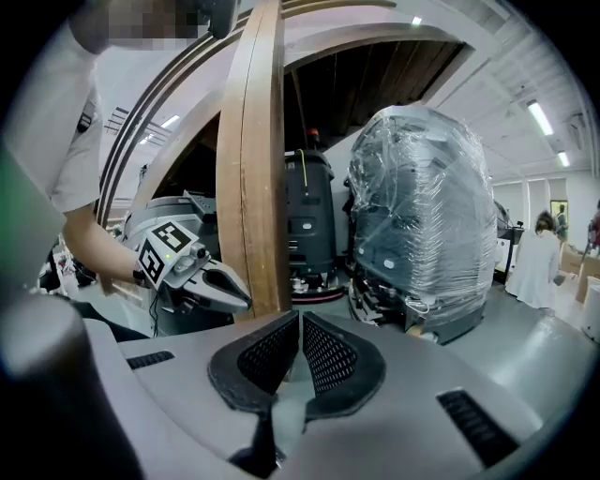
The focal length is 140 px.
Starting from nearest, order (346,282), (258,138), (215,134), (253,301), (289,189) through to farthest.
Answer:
1. (258,138)
2. (253,301)
3. (215,134)
4. (289,189)
5. (346,282)

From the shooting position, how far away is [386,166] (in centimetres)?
46.7

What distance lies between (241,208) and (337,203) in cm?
143.2

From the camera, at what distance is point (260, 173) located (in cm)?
30.1

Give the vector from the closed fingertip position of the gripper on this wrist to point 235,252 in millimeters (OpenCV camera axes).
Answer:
(-158, -26, 232)

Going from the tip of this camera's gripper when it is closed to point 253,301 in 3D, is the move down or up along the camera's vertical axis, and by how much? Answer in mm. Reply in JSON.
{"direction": "down", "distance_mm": 107}

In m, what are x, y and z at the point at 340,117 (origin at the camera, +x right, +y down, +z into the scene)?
(0.383, -1.205, 1.087)

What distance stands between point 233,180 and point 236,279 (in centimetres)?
23.4

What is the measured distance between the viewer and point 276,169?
329mm

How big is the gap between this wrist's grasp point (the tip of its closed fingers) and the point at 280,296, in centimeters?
27.5

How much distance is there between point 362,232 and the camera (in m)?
0.730

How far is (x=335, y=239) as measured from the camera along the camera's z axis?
993 mm

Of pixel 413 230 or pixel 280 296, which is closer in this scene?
pixel 280 296

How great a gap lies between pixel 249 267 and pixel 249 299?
0.438 feet

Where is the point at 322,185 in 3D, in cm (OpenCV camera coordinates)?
(14.1, -36.8, 87.7)

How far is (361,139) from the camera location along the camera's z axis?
0.573 m

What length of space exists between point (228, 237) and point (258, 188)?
0.469ft

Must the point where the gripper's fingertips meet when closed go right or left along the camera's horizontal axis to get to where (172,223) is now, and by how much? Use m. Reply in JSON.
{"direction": "left", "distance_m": 0.210}

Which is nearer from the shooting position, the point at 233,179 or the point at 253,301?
the point at 233,179

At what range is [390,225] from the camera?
1.698ft

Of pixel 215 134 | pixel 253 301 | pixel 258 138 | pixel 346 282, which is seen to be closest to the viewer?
pixel 258 138

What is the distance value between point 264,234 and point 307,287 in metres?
0.742

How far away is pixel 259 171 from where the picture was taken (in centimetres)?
30.1

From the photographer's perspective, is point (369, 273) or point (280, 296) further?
point (369, 273)

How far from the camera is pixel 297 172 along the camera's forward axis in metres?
0.846

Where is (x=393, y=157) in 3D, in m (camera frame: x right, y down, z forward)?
(0.350, -0.323, 0.435)

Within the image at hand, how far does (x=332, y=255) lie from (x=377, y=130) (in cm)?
75.9
